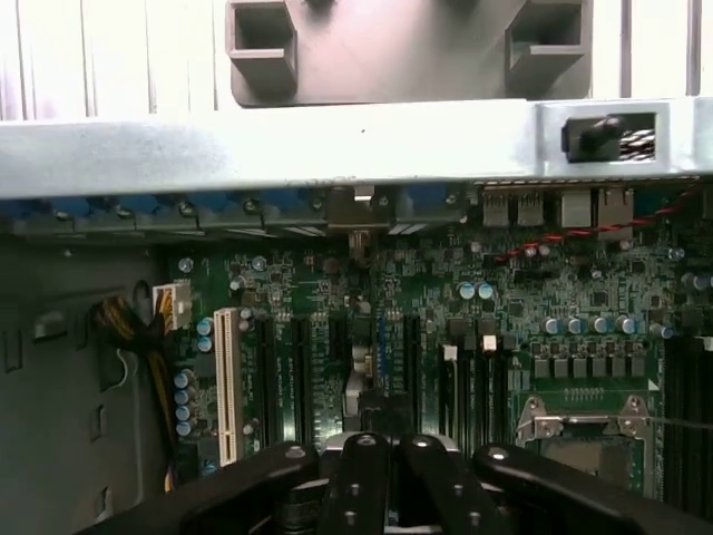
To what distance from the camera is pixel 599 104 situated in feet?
0.302

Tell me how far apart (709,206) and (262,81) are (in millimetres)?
240

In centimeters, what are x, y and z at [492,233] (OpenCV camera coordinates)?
(7.5, -2.1, 23.9)

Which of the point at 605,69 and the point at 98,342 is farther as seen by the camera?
the point at 605,69

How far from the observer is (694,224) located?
9.32 inches

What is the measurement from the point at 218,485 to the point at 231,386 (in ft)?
0.510

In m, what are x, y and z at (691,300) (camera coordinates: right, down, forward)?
(0.185, 0.015, 0.239)

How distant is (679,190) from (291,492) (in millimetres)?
237

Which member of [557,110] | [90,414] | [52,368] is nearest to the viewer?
[557,110]

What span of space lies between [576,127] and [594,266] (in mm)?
172

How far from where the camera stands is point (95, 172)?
9.4 cm

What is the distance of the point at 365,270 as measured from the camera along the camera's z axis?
0.244m

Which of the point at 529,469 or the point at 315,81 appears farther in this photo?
the point at 315,81

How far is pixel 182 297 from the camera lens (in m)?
0.234

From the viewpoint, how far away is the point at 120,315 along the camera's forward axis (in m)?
0.182

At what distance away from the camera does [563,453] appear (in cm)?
24.2

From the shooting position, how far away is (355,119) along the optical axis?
0.092 meters

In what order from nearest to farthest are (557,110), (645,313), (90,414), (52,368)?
(557,110), (52,368), (90,414), (645,313)

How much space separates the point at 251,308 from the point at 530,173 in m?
0.184

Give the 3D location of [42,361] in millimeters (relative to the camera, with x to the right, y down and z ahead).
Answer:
(-116, 33, 161)

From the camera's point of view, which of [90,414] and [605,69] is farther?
[605,69]

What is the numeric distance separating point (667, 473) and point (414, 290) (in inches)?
6.88

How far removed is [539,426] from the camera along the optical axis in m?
0.241
